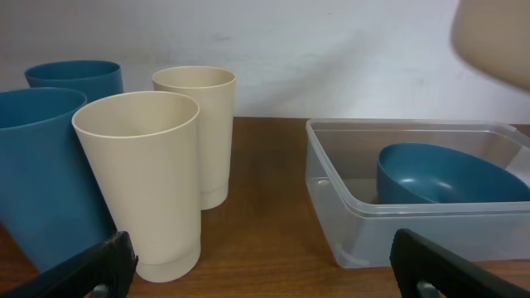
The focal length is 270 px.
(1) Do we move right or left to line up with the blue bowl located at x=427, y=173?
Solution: Right.
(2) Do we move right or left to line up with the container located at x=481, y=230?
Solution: Right.
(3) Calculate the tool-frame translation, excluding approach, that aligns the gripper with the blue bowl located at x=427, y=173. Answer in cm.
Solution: Right by 24.6 cm, down by 13.9 cm.
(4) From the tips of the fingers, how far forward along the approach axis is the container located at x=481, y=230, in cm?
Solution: Roughly 12.8 cm.
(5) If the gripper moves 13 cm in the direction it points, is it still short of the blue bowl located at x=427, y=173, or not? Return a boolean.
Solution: True
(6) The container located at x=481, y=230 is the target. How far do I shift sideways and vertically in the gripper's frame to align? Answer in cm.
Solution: Right by 21.1 cm, down by 11.3 cm.
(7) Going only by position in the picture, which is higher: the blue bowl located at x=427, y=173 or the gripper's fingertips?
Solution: The blue bowl located at x=427, y=173.
